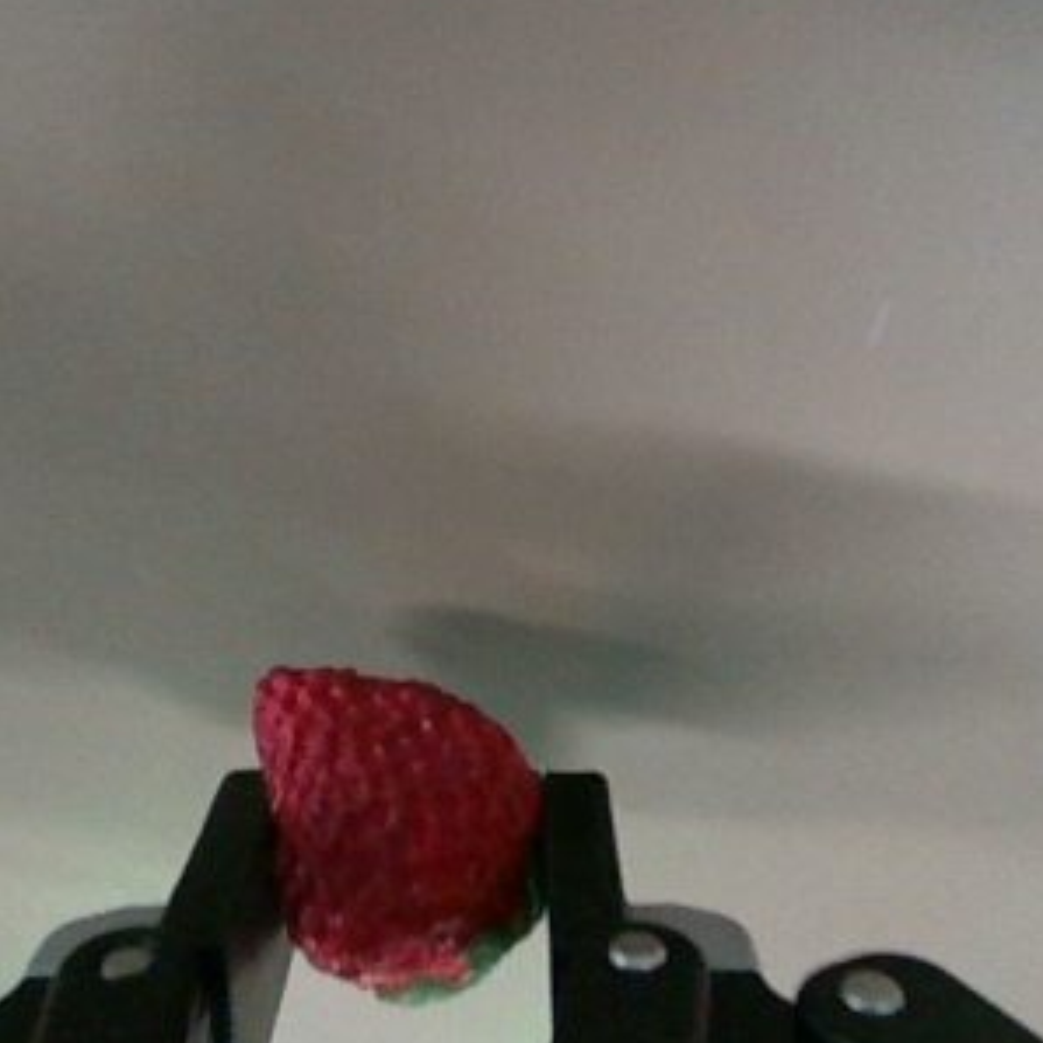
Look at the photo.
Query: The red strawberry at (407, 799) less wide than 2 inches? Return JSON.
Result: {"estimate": true}
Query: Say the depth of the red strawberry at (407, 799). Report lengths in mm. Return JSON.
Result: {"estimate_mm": 136}
